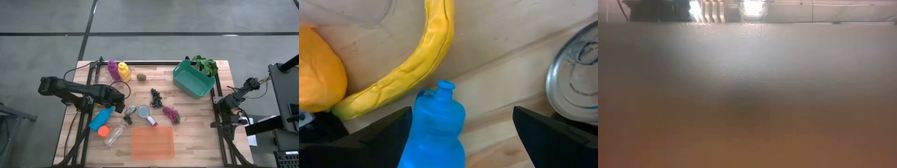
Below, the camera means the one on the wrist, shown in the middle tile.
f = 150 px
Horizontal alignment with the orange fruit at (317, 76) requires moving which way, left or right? left
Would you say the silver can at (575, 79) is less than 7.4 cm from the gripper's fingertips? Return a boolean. False
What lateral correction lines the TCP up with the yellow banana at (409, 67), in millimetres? 46 to the left
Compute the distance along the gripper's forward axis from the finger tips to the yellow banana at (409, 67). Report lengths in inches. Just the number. 1.3
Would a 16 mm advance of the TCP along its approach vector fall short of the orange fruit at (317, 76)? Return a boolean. True
